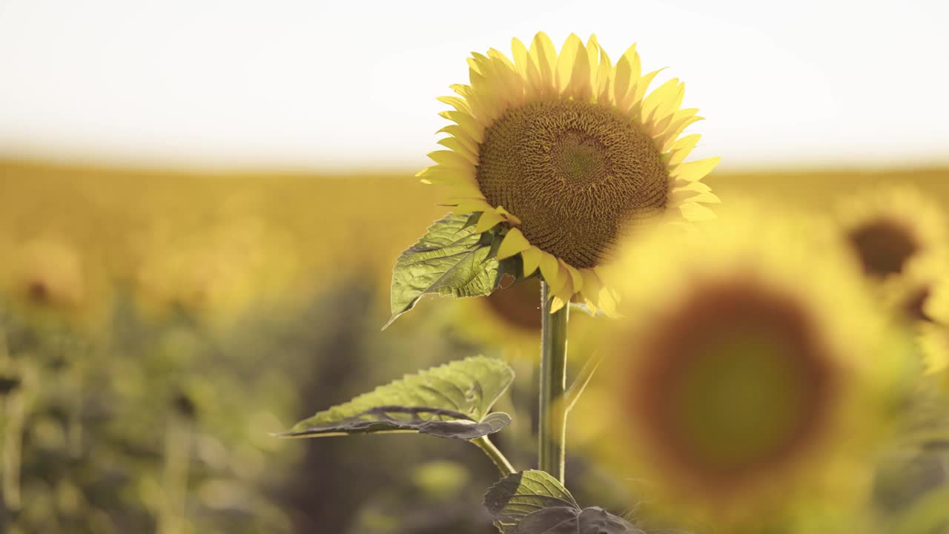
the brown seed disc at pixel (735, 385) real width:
11.0 centimetres
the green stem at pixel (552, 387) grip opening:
1.8 centimetres
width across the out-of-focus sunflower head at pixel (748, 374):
18.1 centimetres
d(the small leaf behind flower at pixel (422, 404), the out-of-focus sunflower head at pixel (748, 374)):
36.2 centimetres
